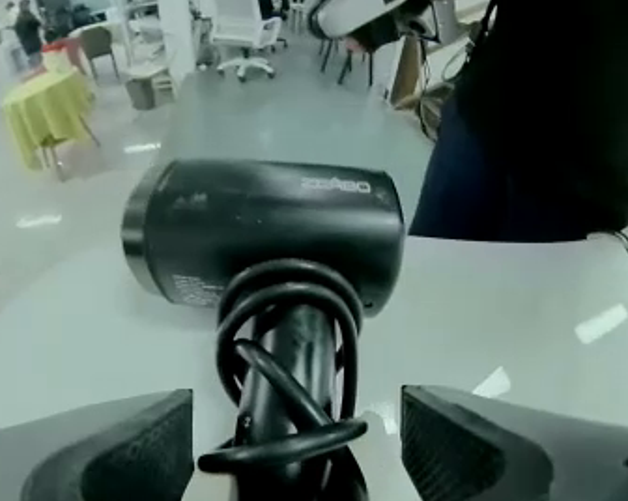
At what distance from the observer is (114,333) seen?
0.24 meters

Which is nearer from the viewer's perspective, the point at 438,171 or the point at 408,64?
the point at 438,171

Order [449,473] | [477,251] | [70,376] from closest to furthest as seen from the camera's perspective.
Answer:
[449,473] < [70,376] < [477,251]

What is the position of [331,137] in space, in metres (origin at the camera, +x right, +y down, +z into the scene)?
(0.130, -0.809, 1.933)

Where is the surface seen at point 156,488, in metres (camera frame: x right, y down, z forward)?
(-0.056, 0.086, 0.075)

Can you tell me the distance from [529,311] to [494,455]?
1.035 feet

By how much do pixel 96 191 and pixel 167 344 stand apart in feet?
6.88

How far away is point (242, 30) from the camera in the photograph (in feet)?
6.16

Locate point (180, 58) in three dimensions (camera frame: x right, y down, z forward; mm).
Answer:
(-1240, -1808, 2192)

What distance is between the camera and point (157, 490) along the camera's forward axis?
76 millimetres

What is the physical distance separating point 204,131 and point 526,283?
214.3 cm

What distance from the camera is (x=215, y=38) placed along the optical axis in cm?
187.2

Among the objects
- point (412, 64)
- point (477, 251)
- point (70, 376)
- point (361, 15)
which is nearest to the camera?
point (361, 15)

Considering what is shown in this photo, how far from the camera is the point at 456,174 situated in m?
0.41

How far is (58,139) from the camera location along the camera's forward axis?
1472mm

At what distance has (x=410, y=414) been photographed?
9.5 cm

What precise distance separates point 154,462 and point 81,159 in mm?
2705

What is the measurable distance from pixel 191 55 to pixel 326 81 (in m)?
1.30

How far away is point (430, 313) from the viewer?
0.933 ft

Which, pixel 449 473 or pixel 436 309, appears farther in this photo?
pixel 436 309

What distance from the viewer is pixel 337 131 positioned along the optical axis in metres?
1.97

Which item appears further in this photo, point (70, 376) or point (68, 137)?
point (68, 137)

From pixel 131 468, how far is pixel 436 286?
0.31 meters
